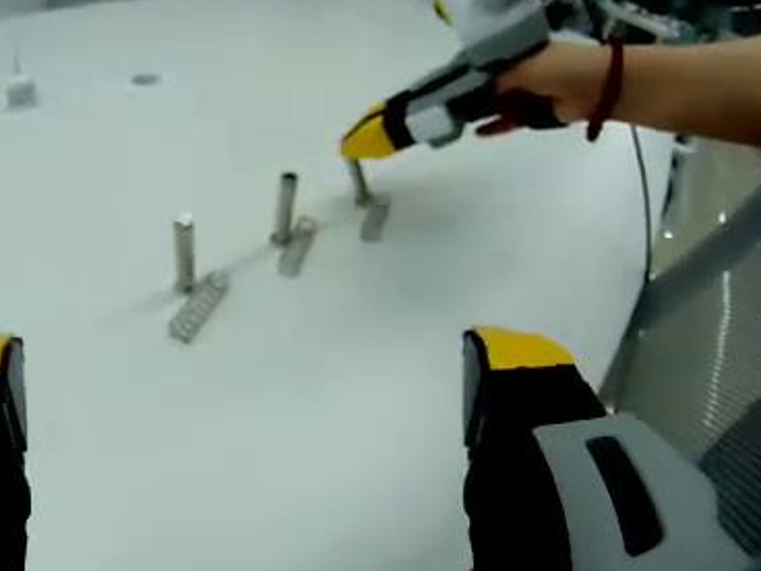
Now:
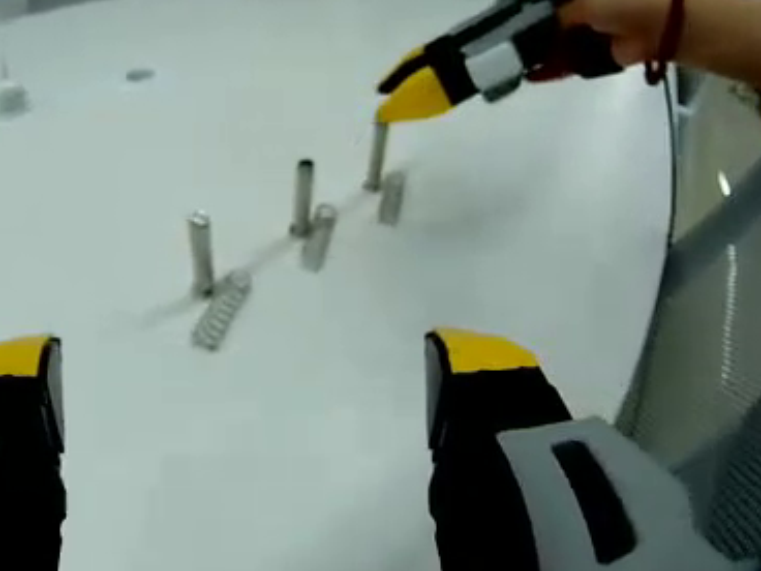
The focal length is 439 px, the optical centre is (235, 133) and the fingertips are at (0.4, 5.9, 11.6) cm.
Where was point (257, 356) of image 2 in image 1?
[232, 353]
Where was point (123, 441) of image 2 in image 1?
[96, 421]
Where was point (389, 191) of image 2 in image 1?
[374, 208]
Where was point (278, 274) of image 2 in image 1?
[256, 277]
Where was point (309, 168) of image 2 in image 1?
[292, 181]
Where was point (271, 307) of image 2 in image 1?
[249, 307]
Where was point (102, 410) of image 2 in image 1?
[79, 392]
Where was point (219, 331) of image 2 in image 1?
[195, 324]
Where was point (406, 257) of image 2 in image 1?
[385, 270]
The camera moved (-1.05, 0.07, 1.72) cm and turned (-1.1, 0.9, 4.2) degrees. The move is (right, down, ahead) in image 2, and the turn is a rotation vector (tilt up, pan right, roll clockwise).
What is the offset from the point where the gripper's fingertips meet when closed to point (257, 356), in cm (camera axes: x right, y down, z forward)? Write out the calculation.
Match in image 1: (232, 353)
Lens distortion: too large to triangulate
Depth by eye ≈ 21.4 cm
Right of the camera ≈ 1.2 cm
Down from the camera ≈ 12.0 cm
From the fingertips = (right, down, depth) − fingertips = (1.2, 12.0, 21.4) − (0.4, 5.9, 11.6) = (0.8, 6.1, 9.8) cm
Between the fingers? no
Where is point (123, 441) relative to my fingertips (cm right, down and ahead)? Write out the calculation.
Match in image 1: (96, 421)
Lens distortion: too large to triangulate
Depth by eye ≈ 16.7 cm
Right of the camera ≈ -5.4 cm
Down from the camera ≈ 14.7 cm
From the fingertips = (right, down, depth) − fingertips = (-5.4, 14.7, 16.7) − (0.4, 5.9, 11.6) = (-5.8, 8.8, 5.1) cm
Between the fingers? no
